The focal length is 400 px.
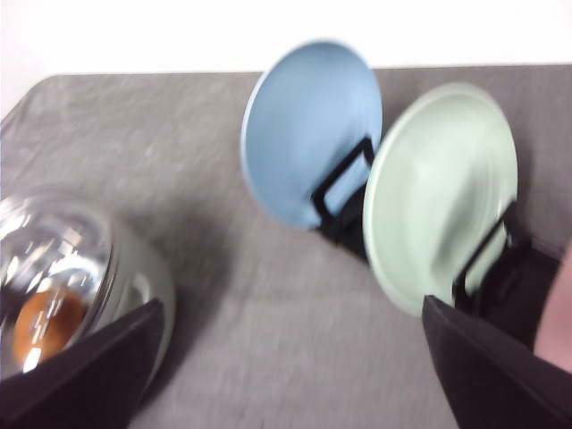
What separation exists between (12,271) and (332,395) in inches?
15.78

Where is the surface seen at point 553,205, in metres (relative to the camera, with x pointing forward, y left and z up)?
(0.450, -0.288, 0.009)

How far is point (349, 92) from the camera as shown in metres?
0.471

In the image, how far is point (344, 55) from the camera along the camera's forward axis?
1.436 ft

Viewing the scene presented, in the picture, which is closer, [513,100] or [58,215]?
[58,215]

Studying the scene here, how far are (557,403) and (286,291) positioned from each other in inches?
16.15

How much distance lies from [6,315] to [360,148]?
0.472m

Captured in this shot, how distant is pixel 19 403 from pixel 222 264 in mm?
451

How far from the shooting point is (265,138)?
425 millimetres

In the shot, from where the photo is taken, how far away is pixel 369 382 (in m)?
0.397

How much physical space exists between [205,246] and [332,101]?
0.251 meters

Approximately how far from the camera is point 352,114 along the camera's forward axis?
0.485 meters

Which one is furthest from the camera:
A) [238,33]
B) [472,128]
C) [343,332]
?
[238,33]

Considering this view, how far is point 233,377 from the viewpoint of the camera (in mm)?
433

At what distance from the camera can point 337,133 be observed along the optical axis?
1.597ft

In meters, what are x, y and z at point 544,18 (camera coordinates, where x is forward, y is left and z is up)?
(0.523, -0.325, 0.253)

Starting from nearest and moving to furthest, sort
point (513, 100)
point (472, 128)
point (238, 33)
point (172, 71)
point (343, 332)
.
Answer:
point (472, 128) → point (343, 332) → point (513, 100) → point (238, 33) → point (172, 71)

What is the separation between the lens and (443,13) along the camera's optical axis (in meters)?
0.559

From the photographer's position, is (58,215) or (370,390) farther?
(58,215)

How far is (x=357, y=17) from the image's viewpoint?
1.977 ft

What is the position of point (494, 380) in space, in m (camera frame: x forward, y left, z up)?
(0.089, -0.044, -0.036)

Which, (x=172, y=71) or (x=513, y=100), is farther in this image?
(x=172, y=71)

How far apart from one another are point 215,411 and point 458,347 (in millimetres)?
378
